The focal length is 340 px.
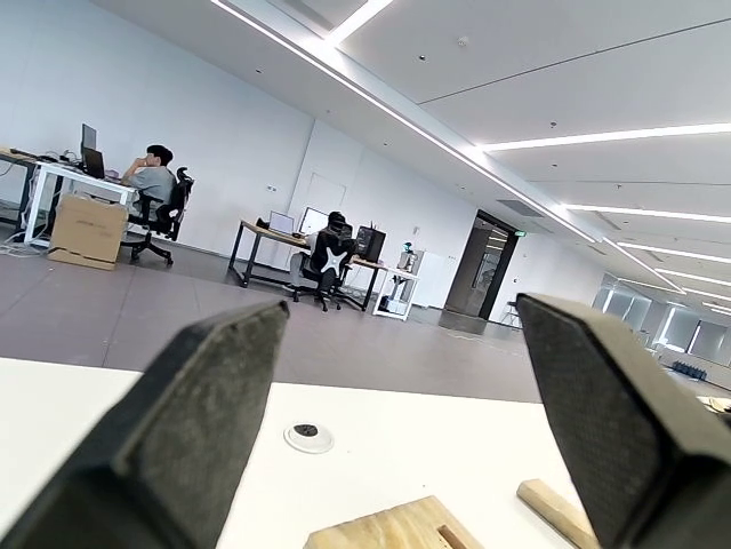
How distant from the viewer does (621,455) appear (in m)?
0.06

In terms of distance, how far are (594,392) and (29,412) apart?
459 mm

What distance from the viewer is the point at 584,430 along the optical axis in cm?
6.4

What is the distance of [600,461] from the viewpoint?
2.35 inches

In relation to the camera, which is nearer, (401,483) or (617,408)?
(617,408)

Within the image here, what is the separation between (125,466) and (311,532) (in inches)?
12.36

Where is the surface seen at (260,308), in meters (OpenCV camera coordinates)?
(-0.031, 0.004, 0.085)

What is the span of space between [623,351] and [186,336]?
78mm

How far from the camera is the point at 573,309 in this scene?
0.243ft

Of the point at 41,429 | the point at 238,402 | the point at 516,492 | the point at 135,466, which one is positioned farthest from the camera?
the point at 516,492

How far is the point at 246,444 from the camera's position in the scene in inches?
2.96

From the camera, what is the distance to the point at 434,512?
33.2 centimetres

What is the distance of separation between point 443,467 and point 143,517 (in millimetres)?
494

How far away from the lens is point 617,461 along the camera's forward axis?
5.5 cm

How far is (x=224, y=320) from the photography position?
0.07 meters

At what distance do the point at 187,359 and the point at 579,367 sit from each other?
7.0 cm

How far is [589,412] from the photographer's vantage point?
0.204 feet

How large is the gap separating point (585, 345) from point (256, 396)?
0.07 meters

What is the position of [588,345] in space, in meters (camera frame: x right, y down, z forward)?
(0.037, 0.010, 0.063)

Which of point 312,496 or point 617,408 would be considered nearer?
point 617,408

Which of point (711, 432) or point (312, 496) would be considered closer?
point (711, 432)

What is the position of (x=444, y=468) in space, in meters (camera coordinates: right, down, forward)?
(0.080, 0.243, 0.478)

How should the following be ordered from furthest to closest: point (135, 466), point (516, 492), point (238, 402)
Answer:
point (516, 492), point (238, 402), point (135, 466)
